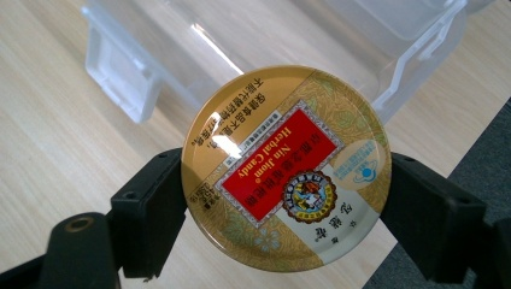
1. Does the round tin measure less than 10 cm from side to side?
Yes.
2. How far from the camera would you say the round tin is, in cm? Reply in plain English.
Looking through the camera, the round tin is about 8.2 cm away.
